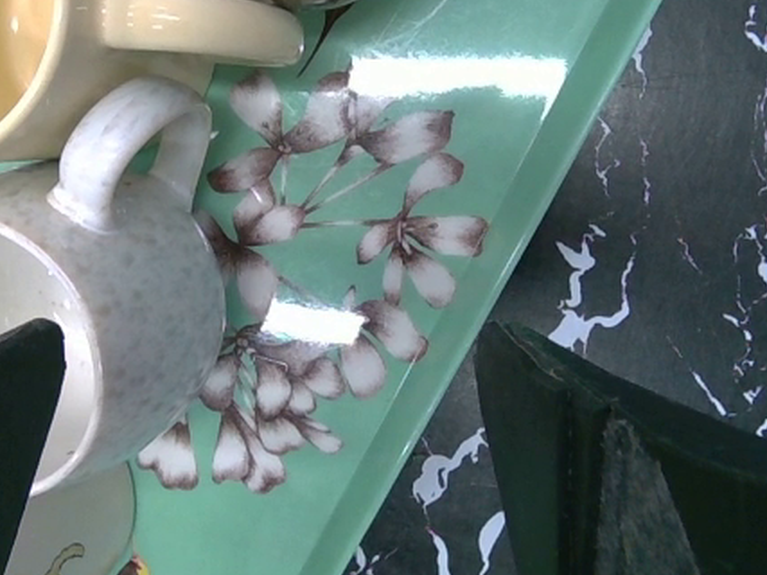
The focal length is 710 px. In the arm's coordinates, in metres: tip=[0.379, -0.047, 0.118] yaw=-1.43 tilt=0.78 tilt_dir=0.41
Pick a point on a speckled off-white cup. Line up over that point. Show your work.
Speckled off-white cup: pixel (18, 300)
Going straight down, the gripper lands at: (347, 264)
Offset right in the picture ≈ -0.108 m
Offset up in the picture ≈ -0.012 m
Picture right, in the arm's axes = (cos(yaw), sin(yaw)) = (cos(-1.43), sin(-1.43)) = (0.140, -0.990)
Picture up, in the arm's axes = (-sin(yaw), cos(yaw)) = (0.990, 0.140)
Move = offset right * picture right + offset up * picture up = -0.108 * (0.140, -0.990) + (-0.012) * (0.990, 0.140) = (-0.027, 0.105) m
New position = tip + move = (0.379, -0.047) + (-0.027, 0.105) = (0.352, 0.058) m
Distance to move = sqrt((-0.027)^2 + 0.105^2) = 0.108 m
Lined up before moving (within 0.02 m)? 0.108 >= 0.02, so no
